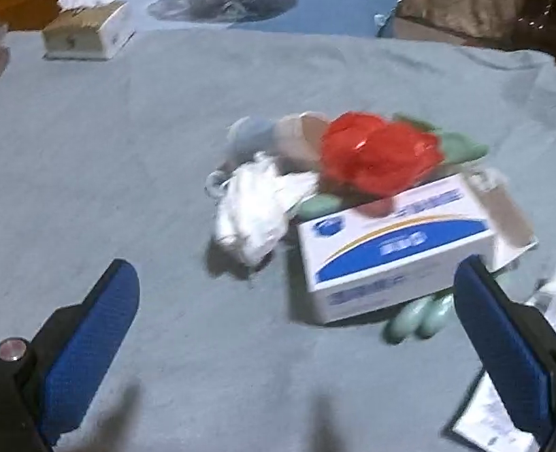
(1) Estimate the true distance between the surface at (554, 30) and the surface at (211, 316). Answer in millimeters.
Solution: 1379
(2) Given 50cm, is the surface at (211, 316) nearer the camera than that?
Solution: Yes
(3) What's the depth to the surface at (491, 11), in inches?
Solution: 69.5
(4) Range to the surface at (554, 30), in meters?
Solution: 1.026
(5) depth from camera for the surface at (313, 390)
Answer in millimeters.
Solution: 214
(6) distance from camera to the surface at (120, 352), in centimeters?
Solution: 22.9
